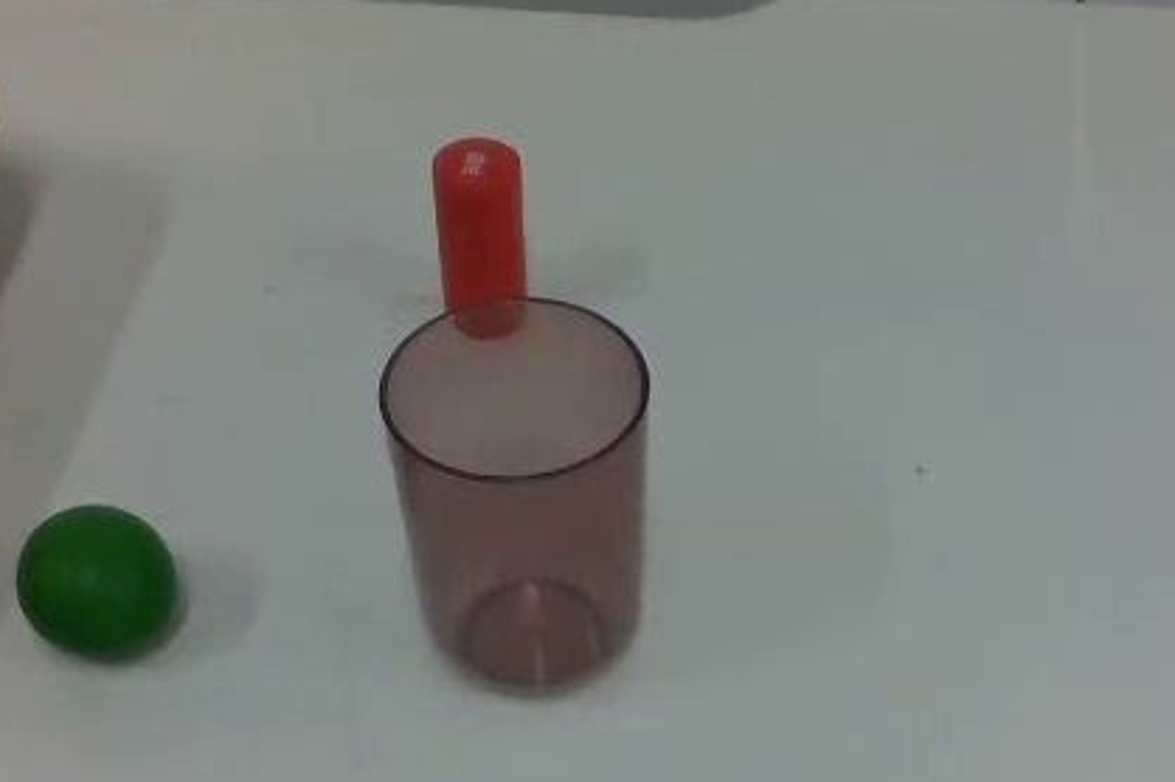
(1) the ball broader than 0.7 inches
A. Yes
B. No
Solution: A. Yes
